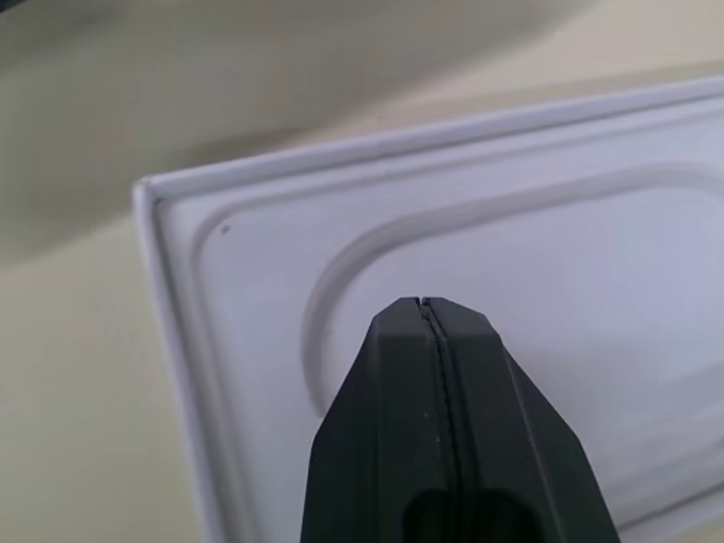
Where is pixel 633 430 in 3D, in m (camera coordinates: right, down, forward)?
(0.056, 0.033, 0.117)

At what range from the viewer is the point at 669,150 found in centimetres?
15.2

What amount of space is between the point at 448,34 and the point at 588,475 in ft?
0.432

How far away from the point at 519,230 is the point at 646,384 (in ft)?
0.144

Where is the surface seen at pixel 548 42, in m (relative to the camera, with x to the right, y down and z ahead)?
(0.053, -0.065, 0.163)

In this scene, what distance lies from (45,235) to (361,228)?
0.214ft

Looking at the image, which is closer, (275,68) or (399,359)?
(399,359)

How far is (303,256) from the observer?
120 millimetres

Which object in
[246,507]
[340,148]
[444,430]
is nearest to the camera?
[444,430]

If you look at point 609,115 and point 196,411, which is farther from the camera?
point 609,115

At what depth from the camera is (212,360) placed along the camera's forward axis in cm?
10.7

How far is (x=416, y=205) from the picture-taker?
5.15 inches

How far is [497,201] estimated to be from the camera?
136 mm

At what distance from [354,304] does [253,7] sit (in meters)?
0.088

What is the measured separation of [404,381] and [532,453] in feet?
0.055

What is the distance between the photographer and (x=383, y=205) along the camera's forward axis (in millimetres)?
129

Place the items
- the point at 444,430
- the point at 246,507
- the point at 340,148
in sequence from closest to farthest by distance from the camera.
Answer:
the point at 444,430, the point at 246,507, the point at 340,148

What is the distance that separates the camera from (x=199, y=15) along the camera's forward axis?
0.487 ft

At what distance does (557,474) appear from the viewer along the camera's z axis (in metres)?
0.060

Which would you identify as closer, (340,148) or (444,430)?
(444,430)

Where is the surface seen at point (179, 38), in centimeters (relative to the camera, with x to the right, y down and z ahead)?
(-4.5, -5.8, 14.3)

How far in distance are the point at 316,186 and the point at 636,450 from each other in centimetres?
8.7

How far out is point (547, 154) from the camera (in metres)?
0.144
